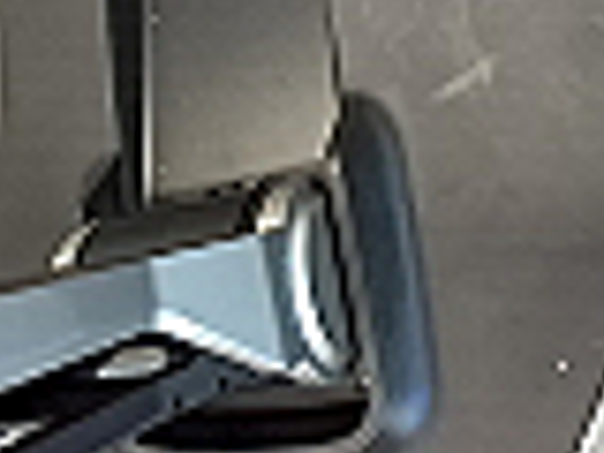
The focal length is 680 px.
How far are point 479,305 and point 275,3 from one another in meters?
0.274

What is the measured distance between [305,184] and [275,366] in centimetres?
10.3

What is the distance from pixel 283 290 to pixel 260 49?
235 millimetres

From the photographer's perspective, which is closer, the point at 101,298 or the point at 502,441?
the point at 101,298

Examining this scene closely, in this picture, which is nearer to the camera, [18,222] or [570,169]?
[570,169]

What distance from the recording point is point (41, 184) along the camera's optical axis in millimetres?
572

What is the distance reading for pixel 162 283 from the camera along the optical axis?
0.952 ft

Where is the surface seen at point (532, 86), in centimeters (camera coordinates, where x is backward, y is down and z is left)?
(-39.0, -8.3, -13.6)

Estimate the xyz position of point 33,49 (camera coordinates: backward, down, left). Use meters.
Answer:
(-0.579, -0.148, 0.221)

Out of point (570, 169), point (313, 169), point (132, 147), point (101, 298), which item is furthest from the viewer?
point (132, 147)

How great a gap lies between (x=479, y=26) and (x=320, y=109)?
13.0cm

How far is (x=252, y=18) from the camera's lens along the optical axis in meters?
0.520

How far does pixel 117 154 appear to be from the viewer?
0.546 metres

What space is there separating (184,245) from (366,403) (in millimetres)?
153

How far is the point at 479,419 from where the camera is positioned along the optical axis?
39.2cm

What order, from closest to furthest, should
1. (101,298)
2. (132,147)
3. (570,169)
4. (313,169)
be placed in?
(101,298), (570,169), (313,169), (132,147)

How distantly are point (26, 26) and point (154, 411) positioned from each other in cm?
42.3

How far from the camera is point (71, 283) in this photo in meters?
0.251

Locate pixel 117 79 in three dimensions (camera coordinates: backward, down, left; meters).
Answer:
(-0.551, -0.118, 0.146)

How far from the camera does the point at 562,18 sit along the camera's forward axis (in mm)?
382

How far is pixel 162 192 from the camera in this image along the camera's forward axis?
546 mm

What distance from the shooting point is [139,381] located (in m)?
0.282
